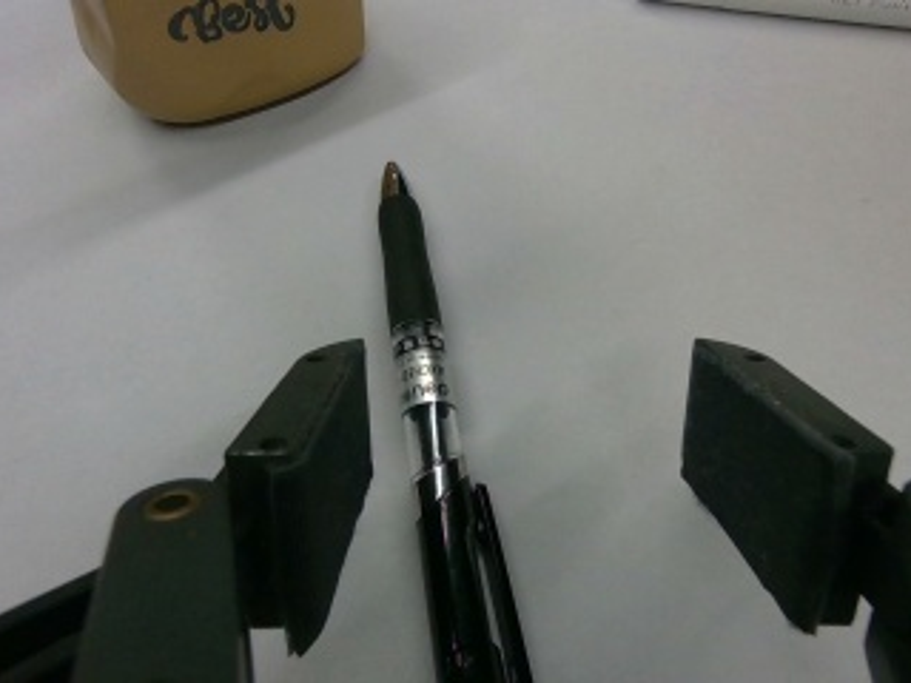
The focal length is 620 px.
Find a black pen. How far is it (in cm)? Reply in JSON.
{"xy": [419, 357], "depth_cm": 13.5}
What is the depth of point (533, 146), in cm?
17.9
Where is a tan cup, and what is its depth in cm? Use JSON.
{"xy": [220, 49], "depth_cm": 16.7}
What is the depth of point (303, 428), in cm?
7.4
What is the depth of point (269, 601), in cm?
6.9
